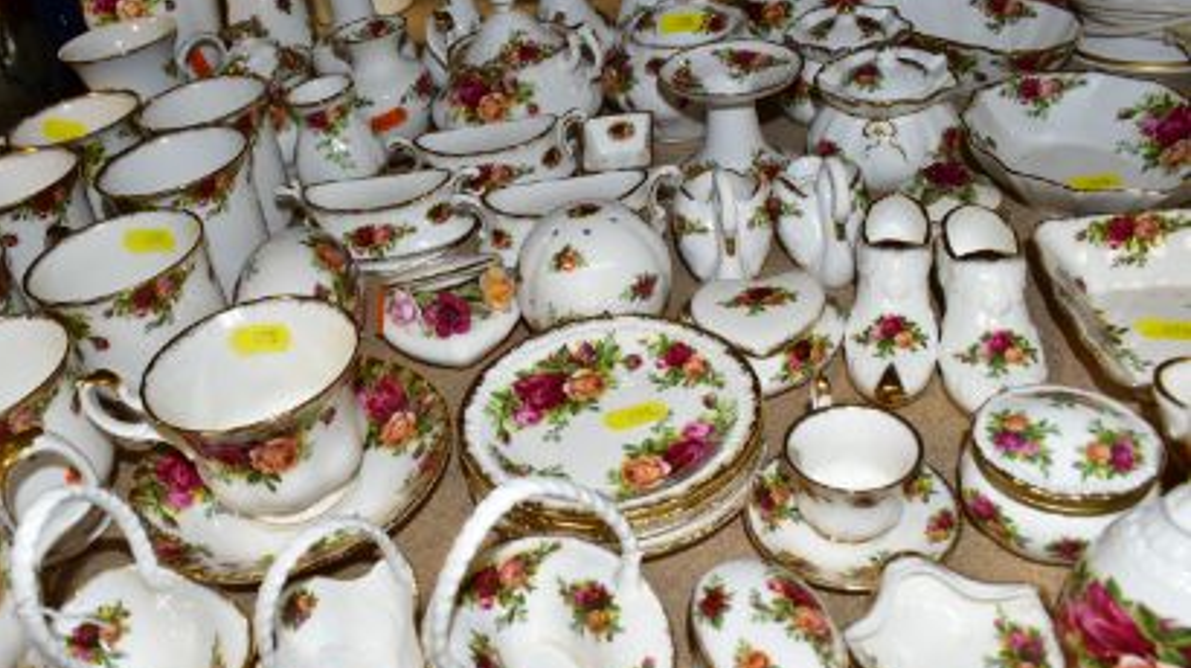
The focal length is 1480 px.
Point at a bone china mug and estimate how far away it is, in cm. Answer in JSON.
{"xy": [254, 405], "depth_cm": 66.8}
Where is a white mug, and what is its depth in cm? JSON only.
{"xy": [126, 288], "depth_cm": 66.3}
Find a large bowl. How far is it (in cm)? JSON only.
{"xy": [986, 30], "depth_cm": 91.5}
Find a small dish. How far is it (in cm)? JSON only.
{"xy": [367, 498], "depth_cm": 63.9}
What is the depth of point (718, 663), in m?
0.54
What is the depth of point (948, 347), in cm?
65.9
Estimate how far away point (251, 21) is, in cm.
97.6
